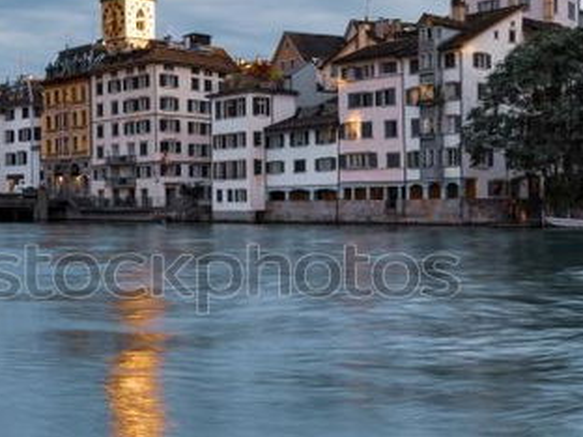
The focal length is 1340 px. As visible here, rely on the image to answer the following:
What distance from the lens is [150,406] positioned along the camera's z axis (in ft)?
50.5

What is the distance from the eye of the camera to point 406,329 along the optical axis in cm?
2487

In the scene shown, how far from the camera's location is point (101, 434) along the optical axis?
13495mm

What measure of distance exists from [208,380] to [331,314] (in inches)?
415

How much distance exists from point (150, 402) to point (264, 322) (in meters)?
10.5

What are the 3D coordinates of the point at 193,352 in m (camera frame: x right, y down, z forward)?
(-1.55, 2.11, 20.96)

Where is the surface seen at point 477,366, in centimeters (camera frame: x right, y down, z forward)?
(266, 214, 1945)

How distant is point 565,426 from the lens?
1417 centimetres

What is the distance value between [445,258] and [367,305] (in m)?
21.3

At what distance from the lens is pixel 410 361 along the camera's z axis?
65.6 ft

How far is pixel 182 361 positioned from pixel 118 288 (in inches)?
636

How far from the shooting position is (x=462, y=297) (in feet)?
107

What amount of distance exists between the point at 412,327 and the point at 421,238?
4815 centimetres

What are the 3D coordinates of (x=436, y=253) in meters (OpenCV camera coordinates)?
(5.92, 1.45, 55.81)

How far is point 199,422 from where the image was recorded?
14258 mm

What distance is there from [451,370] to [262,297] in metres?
13.6

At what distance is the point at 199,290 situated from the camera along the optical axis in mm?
34932

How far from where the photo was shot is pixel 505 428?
14113 mm
